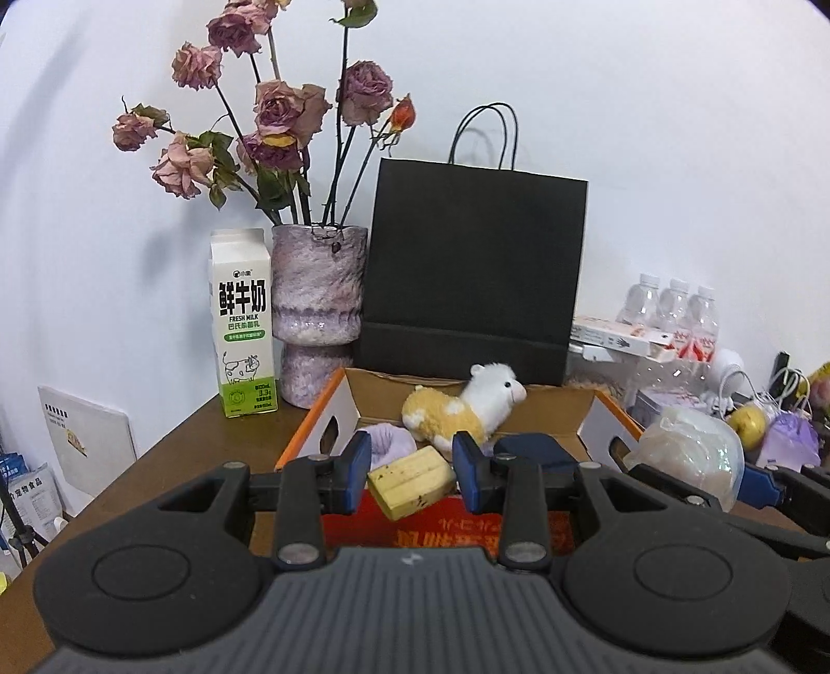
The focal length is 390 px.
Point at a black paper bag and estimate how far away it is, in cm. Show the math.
Position in the image: (473, 265)
Opposite edges: (458, 378), (486, 168)
Span in the image = sqrt((486 - 458)^2 + (378 - 168)^2) = 212 px
Physical span: about 25.6 cm
Distance = focal length * physical span / span in the image = 390 * 25.6 / 212 = 47.1 cm
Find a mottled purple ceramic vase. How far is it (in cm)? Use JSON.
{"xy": [318, 265], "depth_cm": 44.1}
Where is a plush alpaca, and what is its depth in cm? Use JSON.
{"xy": [433, 415], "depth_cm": 40.6}
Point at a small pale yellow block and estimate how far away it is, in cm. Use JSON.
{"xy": [416, 480], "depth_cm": 13.4}
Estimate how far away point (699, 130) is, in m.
0.450
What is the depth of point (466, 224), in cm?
43.2
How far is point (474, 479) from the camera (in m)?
0.104
